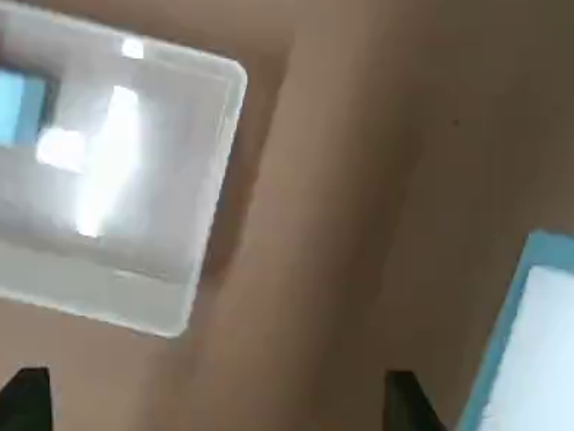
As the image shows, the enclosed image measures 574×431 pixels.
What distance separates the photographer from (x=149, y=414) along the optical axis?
618 mm

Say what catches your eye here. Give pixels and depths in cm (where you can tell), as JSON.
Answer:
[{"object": "clipboard", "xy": [504, 335], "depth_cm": 61.8}, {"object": "clear bin", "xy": [31, 276]}]

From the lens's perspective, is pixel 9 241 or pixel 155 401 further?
pixel 155 401

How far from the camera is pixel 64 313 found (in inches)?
23.16

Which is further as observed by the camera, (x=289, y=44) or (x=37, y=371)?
(x=289, y=44)

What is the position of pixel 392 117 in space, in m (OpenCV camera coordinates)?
(0.103, -0.097, 0.562)

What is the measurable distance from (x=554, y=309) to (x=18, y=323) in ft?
1.853

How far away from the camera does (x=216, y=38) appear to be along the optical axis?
53.7 cm

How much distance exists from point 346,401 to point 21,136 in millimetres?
430

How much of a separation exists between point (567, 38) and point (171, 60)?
37.9cm

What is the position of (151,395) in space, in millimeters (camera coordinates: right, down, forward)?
(-148, 195, 613)

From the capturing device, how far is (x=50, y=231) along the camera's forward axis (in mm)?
566

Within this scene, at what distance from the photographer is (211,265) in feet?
1.919

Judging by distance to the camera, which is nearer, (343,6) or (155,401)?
(343,6)

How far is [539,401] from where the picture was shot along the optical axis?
24.98 inches

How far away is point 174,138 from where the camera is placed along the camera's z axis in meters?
0.553

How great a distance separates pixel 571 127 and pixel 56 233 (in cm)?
52.8

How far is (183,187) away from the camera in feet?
1.854
